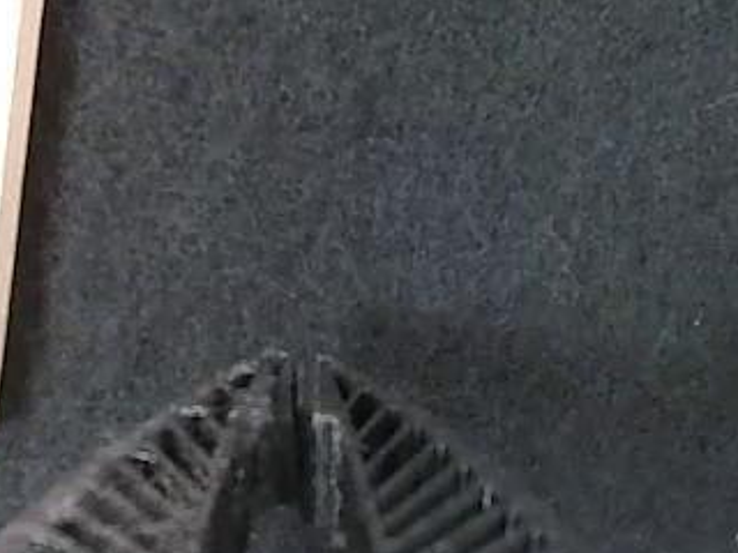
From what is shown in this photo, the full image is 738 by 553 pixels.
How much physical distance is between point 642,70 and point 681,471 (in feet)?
0.17

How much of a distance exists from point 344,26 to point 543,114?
0.03 metres

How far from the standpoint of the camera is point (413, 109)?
0.455ft

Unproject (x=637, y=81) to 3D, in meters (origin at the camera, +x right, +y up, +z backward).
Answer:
(0.036, 0.026, -0.140)

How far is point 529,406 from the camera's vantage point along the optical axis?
0.14m

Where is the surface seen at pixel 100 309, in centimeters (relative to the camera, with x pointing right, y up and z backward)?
(-3.5, -0.4, -13.5)

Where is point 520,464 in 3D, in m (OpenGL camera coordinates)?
(0.020, -0.025, -0.138)

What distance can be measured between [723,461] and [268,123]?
2.93 inches

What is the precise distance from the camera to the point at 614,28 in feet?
0.46

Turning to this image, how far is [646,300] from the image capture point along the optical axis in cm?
13.9

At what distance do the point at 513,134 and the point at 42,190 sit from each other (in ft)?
0.20

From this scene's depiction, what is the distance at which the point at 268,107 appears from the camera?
137mm

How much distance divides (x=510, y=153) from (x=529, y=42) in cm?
1.5

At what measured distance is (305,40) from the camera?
5.43 inches

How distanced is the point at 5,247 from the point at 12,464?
2.8 cm

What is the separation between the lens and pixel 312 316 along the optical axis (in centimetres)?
13.7

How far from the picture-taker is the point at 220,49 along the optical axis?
0.14 meters

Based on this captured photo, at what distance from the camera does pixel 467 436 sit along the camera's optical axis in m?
0.14
